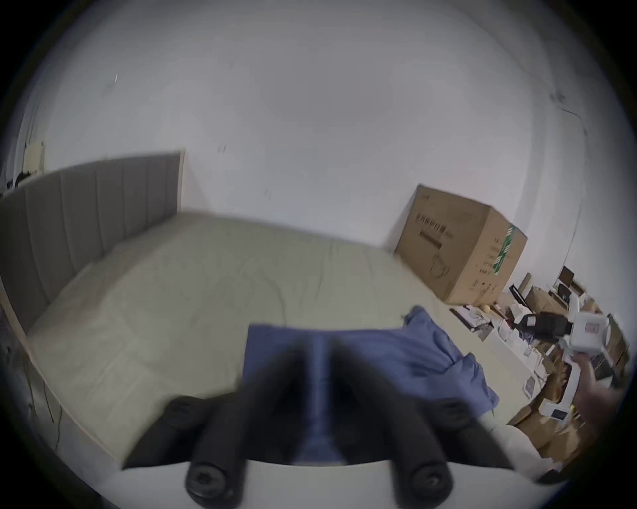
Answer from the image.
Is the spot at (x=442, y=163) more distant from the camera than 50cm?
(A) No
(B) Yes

(B) Yes

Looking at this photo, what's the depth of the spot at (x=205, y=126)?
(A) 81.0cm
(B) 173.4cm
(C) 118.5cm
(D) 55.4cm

(A) 81.0cm

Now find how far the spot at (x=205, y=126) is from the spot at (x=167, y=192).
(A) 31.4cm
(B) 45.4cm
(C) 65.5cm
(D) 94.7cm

(B) 45.4cm

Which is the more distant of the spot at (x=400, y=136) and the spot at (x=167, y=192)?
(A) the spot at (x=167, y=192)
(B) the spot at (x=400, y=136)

(B) the spot at (x=400, y=136)

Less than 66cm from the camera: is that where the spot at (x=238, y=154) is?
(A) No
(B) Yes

(A) No

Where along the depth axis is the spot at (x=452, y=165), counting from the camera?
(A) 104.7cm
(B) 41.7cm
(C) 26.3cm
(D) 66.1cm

(A) 104.7cm

